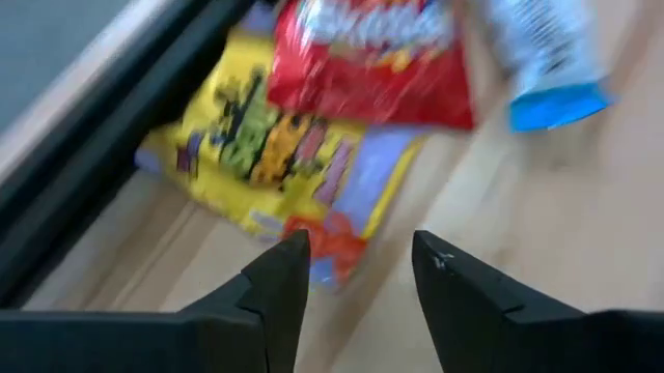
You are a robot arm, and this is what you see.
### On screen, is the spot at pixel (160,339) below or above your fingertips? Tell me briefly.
The spot at pixel (160,339) appears below the fingertips in the camera image.

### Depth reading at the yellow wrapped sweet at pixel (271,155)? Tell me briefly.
4.5 inches, roughly.

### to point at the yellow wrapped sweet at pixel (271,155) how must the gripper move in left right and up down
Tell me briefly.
About 1.2 inches to the left and 1.1 inches up.

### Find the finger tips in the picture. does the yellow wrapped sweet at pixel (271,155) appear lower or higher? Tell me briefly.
In the picture, the yellow wrapped sweet at pixel (271,155) appears higher than the finger tips.

